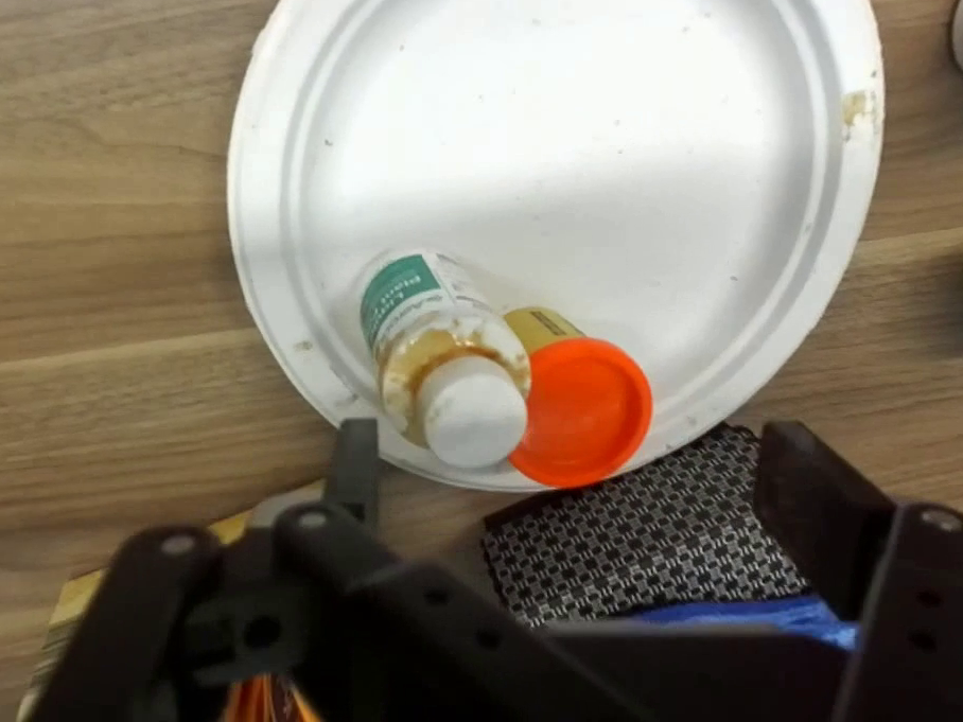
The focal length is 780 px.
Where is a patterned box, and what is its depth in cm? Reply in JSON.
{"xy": [645, 531], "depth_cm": 28.0}
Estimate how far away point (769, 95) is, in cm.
26.7
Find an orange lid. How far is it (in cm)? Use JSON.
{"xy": [581, 408], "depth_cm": 24.5}
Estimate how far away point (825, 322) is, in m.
0.314
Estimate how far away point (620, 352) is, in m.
0.242
